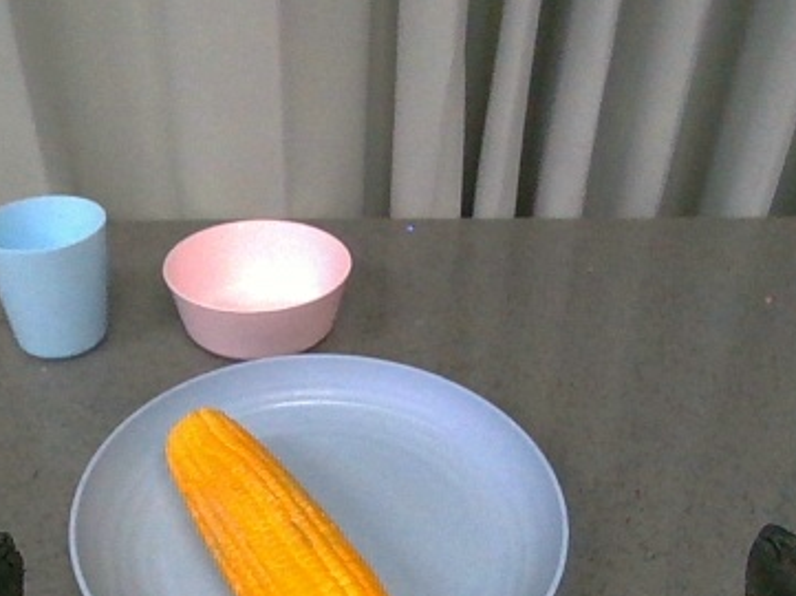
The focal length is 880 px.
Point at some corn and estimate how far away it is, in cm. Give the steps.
Pixel: (312, 594)
Opposite edges: (228, 577), (325, 512)
Size in the image = √((325 - 228)² + (577 - 512)²) = 117 px
Real size ≈ 4.8 cm
Depth = focal length × real size / size in the image = 880 × 4.8 / 117 = 36.1 cm
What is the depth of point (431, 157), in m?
0.683
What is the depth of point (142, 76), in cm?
68.2
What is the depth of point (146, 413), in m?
0.457
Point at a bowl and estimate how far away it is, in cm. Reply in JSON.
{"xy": [256, 285], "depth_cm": 61.3}
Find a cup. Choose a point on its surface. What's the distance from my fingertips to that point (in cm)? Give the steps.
Where the fingertips would meet: at (378, 554), depth ≈ 10.0 cm
Cup: at (71, 323), depth ≈ 54.2 cm
Ahead = object depth - fingertip depth = 54.2 - 10.0 = 44.2 cm
Right of the fingertips ≈ -15.5 cm
Down from the fingertips ≈ -4.3 cm
Distance = √(ahead² + right² + down²) = √(44.2² + (-15.5)² + (-4.3)²) = 47.0 cm
